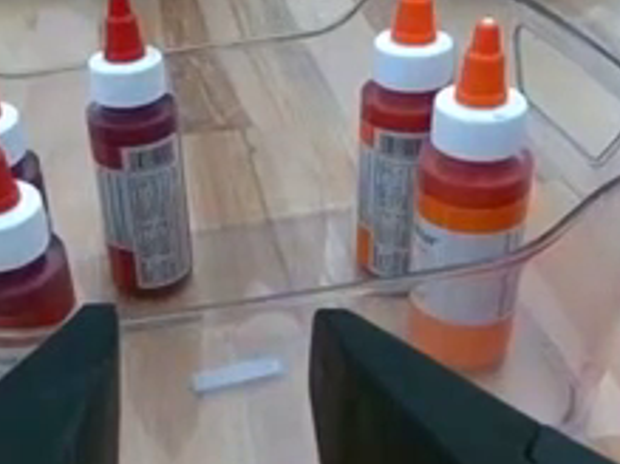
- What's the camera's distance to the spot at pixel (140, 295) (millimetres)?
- 371mm
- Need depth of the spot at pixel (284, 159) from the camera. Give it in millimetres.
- 466mm
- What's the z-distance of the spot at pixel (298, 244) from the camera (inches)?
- 15.9in
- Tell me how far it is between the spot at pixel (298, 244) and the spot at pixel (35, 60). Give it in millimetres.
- 270mm
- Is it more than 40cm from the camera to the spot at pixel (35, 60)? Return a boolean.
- true
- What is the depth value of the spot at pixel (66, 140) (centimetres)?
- 48.5cm
